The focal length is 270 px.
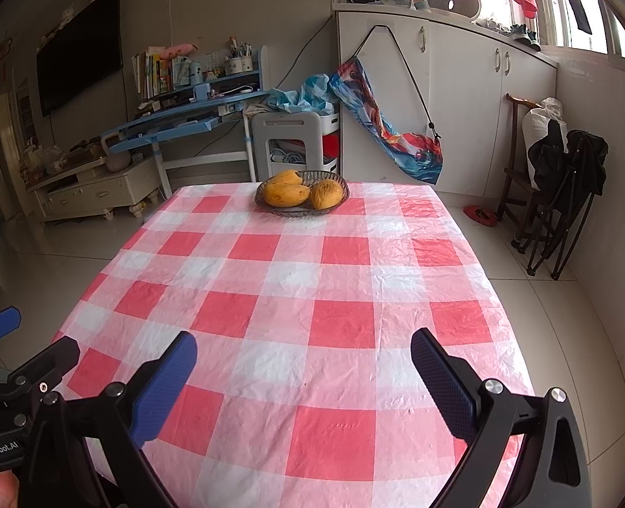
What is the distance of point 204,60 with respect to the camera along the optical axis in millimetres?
1071

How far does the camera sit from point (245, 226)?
1.181 ft

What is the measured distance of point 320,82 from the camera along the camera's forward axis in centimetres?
93.7

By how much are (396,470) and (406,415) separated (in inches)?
1.64

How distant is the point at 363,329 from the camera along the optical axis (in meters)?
0.22

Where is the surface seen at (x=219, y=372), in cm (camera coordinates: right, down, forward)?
(-7.4, 9.5, 18.7)

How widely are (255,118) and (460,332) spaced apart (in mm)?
1185

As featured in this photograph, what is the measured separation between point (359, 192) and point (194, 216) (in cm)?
27.3

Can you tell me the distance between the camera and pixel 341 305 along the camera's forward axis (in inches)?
9.56

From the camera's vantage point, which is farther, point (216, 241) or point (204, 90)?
point (204, 90)

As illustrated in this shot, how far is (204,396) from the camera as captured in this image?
168mm

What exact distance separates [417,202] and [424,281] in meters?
0.18

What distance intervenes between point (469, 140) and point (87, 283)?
1.92 metres

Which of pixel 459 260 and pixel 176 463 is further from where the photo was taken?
pixel 459 260

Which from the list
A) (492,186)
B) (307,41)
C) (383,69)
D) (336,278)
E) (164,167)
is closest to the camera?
(336,278)

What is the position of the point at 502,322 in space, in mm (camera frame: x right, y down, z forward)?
(186, 65, 203)

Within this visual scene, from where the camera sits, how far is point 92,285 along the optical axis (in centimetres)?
26.0

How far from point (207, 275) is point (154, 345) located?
4.03 inches

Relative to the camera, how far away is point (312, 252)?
310 mm

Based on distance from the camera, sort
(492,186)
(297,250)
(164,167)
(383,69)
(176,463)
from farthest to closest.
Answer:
1. (164,167)
2. (492,186)
3. (383,69)
4. (297,250)
5. (176,463)

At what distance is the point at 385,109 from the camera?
1.00m

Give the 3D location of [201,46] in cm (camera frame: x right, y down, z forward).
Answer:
(-60.1, -116.0, 103.1)

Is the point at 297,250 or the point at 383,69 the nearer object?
the point at 297,250
